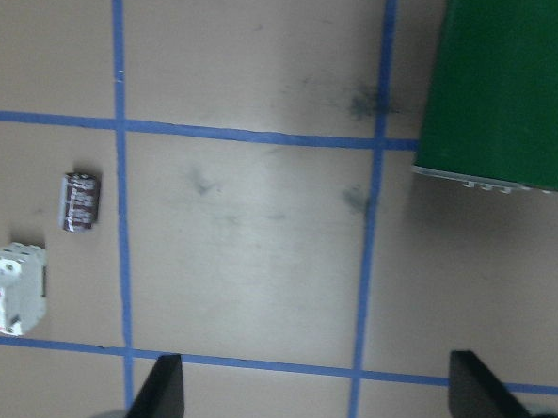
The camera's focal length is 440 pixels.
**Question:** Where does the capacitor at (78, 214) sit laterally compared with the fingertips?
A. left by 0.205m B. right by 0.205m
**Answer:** A

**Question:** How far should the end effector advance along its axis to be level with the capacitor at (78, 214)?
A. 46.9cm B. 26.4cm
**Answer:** B

